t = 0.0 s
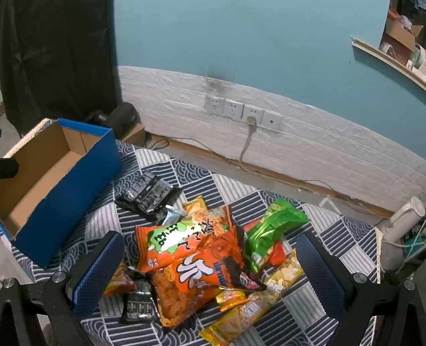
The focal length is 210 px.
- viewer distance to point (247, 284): 8.3 inches
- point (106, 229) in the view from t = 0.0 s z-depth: 13.2 inches
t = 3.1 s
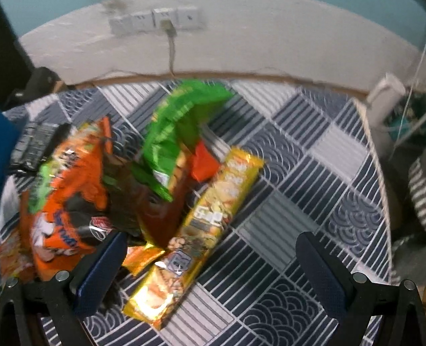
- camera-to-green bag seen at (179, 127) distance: 7.7 inches
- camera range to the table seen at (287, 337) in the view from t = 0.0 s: 9.6 inches
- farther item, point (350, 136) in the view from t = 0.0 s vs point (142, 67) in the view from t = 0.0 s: point (142, 67) in the view from t = 0.0 s
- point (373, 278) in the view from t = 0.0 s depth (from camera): 11.4 inches
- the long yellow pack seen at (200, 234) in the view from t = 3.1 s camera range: 7.6 inches
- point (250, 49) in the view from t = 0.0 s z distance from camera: 25.8 inches
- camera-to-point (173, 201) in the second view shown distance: 8.2 inches
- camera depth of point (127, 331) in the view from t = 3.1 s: 6.3 inches
